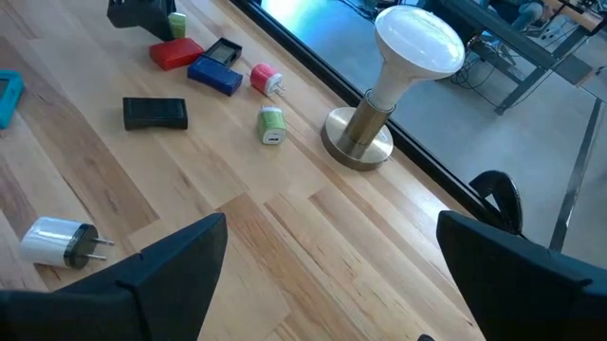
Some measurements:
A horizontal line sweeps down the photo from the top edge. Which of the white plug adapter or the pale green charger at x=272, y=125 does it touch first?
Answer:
The pale green charger.
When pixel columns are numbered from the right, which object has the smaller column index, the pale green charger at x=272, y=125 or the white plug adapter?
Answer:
The pale green charger.
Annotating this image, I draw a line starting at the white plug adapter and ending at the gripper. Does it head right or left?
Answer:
Right.
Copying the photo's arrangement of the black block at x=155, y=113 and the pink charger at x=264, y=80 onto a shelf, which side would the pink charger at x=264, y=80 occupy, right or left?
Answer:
Right.
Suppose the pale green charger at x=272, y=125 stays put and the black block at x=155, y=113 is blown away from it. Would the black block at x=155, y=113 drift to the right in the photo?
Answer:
No.
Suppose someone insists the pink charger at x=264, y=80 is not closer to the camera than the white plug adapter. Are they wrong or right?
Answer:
Right.
